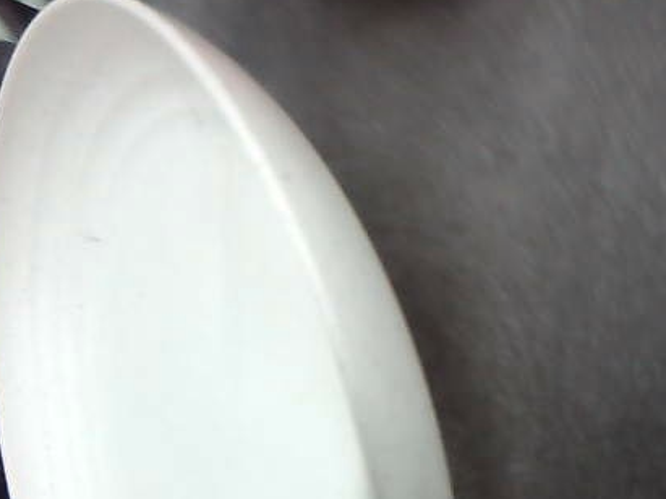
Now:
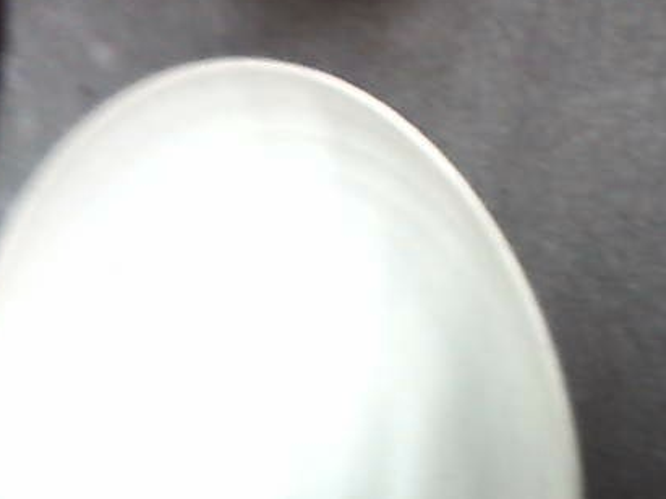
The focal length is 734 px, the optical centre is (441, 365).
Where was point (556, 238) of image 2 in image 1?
[613, 171]
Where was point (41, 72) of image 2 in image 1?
hidden
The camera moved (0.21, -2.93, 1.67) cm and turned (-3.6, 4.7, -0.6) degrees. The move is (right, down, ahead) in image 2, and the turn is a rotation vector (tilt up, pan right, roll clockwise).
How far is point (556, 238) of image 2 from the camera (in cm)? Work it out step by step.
Same point in image 1: (613, 171)
Lens distortion: small
Corrected for the turn = (613, 171) rotated by (3.6, -4.7, 0.6) degrees = (555, 126)
Parallax in y = 126 - 238 = -112 px
Pixels from centre = 126 - 365 = -239 px
Depth = (focal length × move down - pixels from centre × move ahead) / parallax = (734 × (-2.93) - (-239) × 1.67) / (-112) = (-2150.62 - (-399.13)) / (-112) = -1751.49 / (-112) = 15.6 cm
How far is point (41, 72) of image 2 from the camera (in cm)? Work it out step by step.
Same point in image 1: hidden, so can't triangulate
Depth by eye ≈ 25.6 cm
